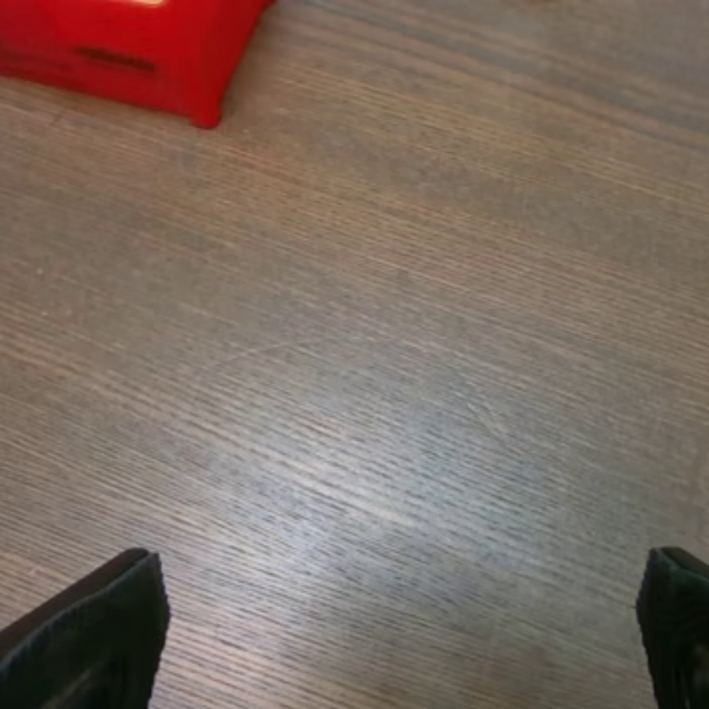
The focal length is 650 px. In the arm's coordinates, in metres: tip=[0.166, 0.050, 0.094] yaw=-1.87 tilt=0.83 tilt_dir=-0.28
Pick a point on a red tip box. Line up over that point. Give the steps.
Red tip box: at (91, 40)
Spot straight below the gripper: (408, 570)
Offset right in the image ≈ -0.122 m
Offset up in the image ≈ 0.182 m
Image right, in the arm's axes = (cos(yaw), sin(yaw)) = (cos(-1.87), sin(-1.87)) = (-0.295, -0.956)
Image up, in the arm's axes = (-sin(yaw), cos(yaw)) = (0.956, -0.295)
Move = offset right × image right + offset up × image up = -0.122 × (-0.295, -0.956) + 0.182 × (0.956, -0.295) = (0.210, 0.063) m
New position = tip + move = (0.166, 0.050) + (0.210, 0.063) = (0.376, 0.113) m
Distance to move = √(0.210² + 0.063²) = 0.219 m
Already lined up (within 0.02 m)? 0.219 ≥ 0.02, so no
